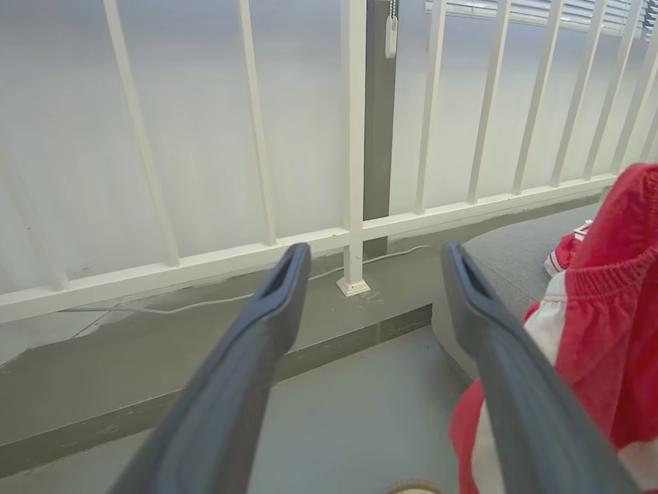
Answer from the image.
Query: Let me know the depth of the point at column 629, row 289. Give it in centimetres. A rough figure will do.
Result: 13 centimetres
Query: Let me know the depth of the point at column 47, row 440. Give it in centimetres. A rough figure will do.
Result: 60 centimetres
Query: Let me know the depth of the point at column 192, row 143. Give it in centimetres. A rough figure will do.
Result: 83 centimetres
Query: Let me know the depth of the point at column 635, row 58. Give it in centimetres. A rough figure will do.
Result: 107 centimetres
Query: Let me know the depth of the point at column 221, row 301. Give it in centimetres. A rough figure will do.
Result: 89 centimetres
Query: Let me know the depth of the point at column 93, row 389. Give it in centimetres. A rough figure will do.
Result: 67 centimetres
